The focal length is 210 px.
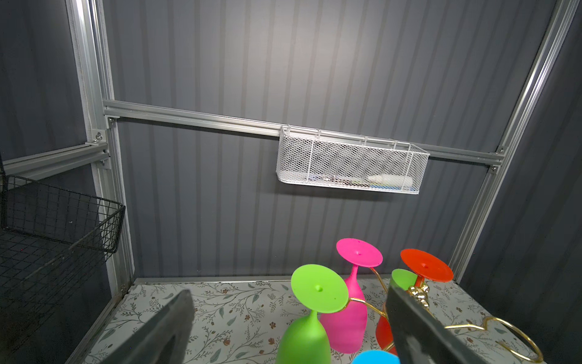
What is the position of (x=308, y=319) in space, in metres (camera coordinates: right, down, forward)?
(0.024, 0.179, 0.285)

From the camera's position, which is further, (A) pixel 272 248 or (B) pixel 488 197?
(B) pixel 488 197

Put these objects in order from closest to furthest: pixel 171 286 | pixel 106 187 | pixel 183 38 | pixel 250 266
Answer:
pixel 183 38 < pixel 106 187 < pixel 171 286 < pixel 250 266

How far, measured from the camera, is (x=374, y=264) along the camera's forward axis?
0.322 metres

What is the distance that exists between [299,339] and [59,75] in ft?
2.005

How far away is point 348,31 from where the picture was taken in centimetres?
52.7

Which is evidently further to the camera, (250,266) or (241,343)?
(250,266)

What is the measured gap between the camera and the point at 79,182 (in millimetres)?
455

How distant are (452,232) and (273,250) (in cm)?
70.2

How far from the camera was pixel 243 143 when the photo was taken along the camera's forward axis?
22.60 inches

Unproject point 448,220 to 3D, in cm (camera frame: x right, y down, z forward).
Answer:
(59.8, 13.8, 78.3)

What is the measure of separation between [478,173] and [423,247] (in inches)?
12.44

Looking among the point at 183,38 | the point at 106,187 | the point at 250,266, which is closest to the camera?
the point at 183,38

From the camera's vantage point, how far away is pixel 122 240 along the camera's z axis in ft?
1.910

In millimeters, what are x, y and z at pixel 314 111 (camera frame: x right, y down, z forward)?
(65, -186, 577)

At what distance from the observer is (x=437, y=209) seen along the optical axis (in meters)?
0.758

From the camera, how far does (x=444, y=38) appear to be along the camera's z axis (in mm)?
571

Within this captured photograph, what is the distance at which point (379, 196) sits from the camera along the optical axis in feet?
2.301

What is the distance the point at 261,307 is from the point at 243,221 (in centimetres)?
23.6

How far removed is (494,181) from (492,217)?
123 mm

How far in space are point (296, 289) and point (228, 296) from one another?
435 millimetres

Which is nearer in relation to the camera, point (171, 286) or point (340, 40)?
point (340, 40)

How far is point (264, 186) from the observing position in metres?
0.623
